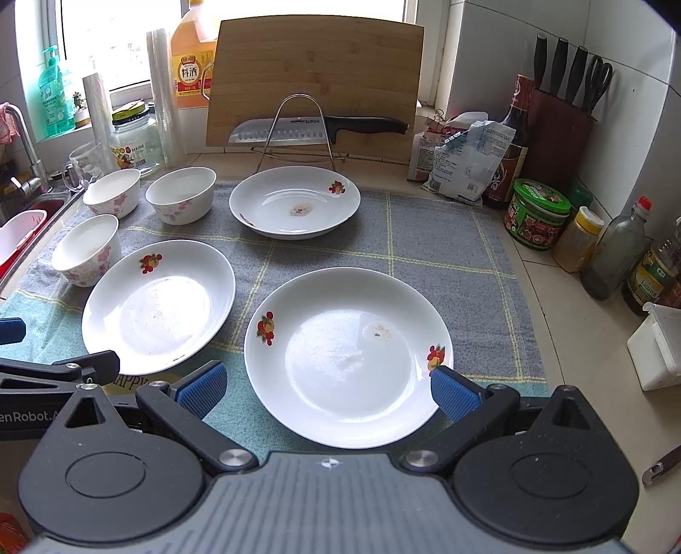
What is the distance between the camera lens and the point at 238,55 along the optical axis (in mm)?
419

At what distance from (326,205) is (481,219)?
25.4cm

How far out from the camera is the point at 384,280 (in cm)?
32.0

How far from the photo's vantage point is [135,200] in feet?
1.433

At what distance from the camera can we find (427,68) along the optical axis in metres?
0.513

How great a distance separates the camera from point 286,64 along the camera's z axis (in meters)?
0.424

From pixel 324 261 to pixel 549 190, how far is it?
39.4 cm

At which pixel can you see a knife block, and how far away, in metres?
[562,124], 0.361 metres

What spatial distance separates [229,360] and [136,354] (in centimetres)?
10.1

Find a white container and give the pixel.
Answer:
(656,350)

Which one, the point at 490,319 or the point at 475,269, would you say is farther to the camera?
the point at 475,269

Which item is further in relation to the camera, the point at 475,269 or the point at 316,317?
the point at 475,269

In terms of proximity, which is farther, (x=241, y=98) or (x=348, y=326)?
(x=241, y=98)

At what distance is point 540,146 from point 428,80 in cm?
27.7

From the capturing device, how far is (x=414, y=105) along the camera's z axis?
0.437 m

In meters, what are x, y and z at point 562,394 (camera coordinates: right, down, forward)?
(0.068, 0.030, 0.071)

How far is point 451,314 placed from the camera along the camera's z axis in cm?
33.3

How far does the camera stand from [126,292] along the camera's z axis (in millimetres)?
322

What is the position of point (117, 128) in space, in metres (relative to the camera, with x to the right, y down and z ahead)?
(-0.419, -0.322, 0.461)
